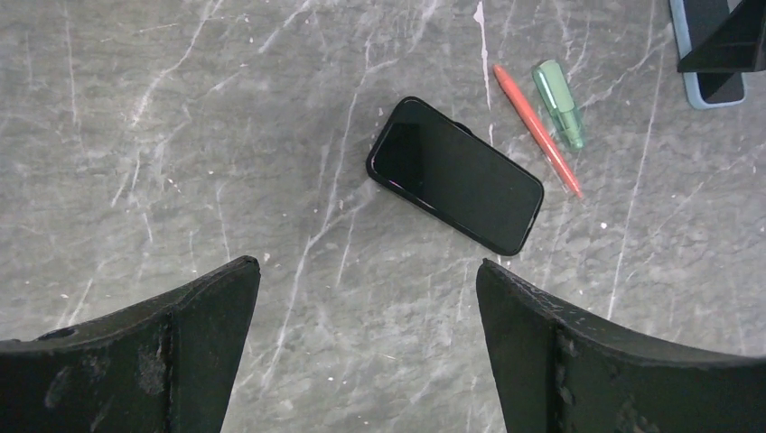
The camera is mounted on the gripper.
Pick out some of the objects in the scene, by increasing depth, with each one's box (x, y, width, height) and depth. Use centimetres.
- black smartphone: [367, 97, 177, 159]; 31.1 cm
- red pencil: [493, 65, 90, 133]; 34.2 cm
- green highlighter: [533, 60, 51, 91]; 35.0 cm

